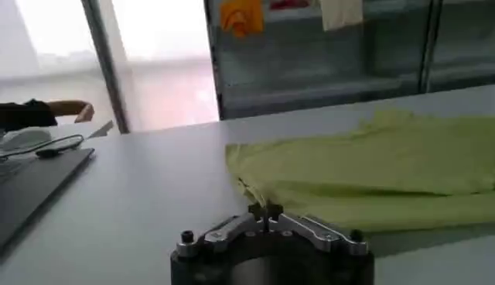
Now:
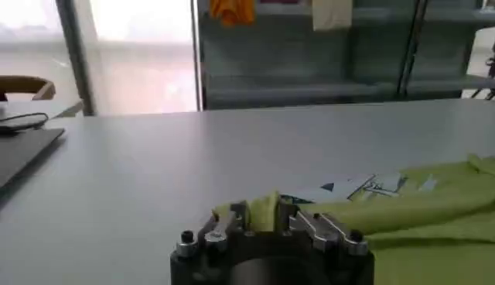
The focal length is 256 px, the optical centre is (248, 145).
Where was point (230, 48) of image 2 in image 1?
[246, 56]
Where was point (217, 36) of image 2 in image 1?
[233, 47]
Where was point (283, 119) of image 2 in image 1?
[286, 125]
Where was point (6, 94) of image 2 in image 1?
[56, 118]
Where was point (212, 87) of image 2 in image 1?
[230, 96]
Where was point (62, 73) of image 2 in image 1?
[99, 95]
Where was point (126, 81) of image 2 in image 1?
[154, 97]
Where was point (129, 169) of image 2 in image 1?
[142, 180]
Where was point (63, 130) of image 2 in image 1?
[92, 149]
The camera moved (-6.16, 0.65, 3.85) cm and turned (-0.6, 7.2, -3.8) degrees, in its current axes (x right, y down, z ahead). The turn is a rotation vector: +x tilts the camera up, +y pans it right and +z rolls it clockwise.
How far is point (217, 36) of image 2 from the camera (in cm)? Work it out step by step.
Same point in image 1: (233, 47)
Lens distortion: small
Corrected for the turn = (233, 47) rotated by (0.6, -7.2, 3.8) degrees = (207, 41)
Parallax in x = 207 - 217 = -10 px
Pixels from centre = 207 - 248 = -41 px
Depth = (focal length · move right - pixels from centre · move ahead) / parallax = (256 · (-6.16) - (-41) · 3.85) / (-10) = (-1576.96 - (-157.85)) / (-10) = -1419.11 / (-10) = 141.9 cm
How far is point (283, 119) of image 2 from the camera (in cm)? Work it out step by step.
Same point in image 1: (286, 125)
Lens distortion: small
Corrected for the turn = (286, 125) rotated by (0.6, -7.2, 3.8) degrees = (255, 124)
Parallax in x = 255 - 283 = -28 px
Pixels from centre = 255 - 248 = 7 px
Depth = (focal length · move right - pixels from centre · move ahead) / parallax = (256 · (-6.16) - 7 · 3.85) / (-28) = (-1576.96 - 26.95) / (-28) = -1603.91 / (-28) = 57.3 cm
